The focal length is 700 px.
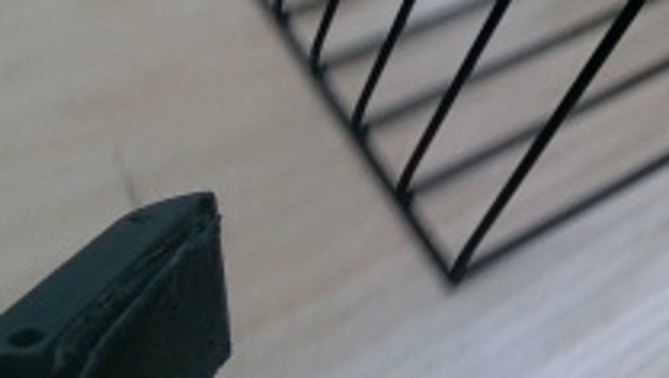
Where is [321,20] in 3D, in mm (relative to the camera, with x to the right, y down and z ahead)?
(-3, -59, 247)

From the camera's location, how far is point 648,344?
18.0 centimetres

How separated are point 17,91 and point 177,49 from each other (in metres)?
0.053

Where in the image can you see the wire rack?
(571, 24)

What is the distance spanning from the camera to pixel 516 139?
222mm

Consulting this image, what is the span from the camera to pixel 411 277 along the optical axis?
20.0cm

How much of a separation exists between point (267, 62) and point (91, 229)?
7.9cm

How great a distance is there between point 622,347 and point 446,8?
0.140 metres

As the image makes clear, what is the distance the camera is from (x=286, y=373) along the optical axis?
18.9 centimetres

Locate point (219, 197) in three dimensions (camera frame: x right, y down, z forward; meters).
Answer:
(-0.034, 0.002, 0.220)

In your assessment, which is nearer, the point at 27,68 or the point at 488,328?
the point at 488,328

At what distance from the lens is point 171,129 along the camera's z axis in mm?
235

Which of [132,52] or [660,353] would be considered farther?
[132,52]

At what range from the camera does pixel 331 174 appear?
0.221 meters

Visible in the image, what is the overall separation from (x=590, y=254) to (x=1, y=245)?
6.75 inches

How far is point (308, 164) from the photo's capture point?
0.224m

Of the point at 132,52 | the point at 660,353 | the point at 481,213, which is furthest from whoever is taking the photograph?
the point at 132,52

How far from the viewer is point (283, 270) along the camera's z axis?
20.5cm
